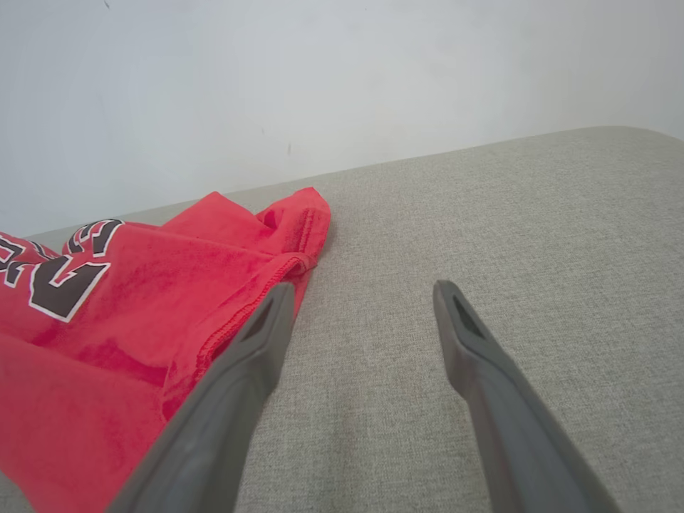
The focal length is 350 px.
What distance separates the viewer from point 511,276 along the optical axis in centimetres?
20.7

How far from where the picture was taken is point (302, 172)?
0.637m

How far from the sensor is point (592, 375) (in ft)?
0.483

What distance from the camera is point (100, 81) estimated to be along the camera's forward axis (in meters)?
0.587

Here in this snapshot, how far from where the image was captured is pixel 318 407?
0.169 meters

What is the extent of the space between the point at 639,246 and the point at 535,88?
43.3 cm

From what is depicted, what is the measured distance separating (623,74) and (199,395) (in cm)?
71.2

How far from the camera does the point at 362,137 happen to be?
1.965ft

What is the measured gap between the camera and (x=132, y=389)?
17.7cm

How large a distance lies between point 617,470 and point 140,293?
0.264 m

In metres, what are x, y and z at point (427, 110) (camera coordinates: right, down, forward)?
(0.139, -0.234, 0.568)

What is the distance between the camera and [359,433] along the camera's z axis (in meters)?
0.154

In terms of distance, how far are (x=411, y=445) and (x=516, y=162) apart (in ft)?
1.033

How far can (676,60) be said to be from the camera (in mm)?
488

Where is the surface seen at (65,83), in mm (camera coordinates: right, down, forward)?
(-430, -270, 592)

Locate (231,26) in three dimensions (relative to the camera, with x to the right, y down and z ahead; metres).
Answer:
(-0.156, -0.328, 0.534)

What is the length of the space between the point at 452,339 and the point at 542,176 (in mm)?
289

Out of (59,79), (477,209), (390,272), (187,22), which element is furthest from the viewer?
(59,79)

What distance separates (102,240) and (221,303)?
0.372ft

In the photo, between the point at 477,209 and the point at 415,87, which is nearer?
the point at 477,209

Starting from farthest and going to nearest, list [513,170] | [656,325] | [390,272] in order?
[513,170] → [390,272] → [656,325]

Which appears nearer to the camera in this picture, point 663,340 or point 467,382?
point 467,382

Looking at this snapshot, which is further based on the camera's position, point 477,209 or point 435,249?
point 477,209
